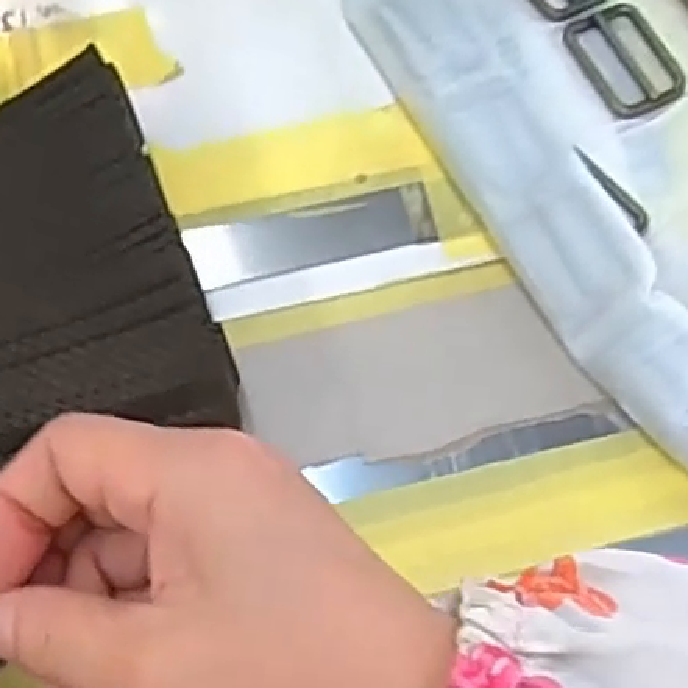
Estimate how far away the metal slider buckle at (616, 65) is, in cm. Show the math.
Endpoints: (590, 12), (657, 111)
Physical size ~ 4.2 cm
Size in the image = sqrt((657 - 590)**2 + (111 - 12)**2) = 120 px
Focal length ~ 980 px
Depth = focal length * physical size / size in the image = 980 * 4.2 / 120 = 34.3 cm
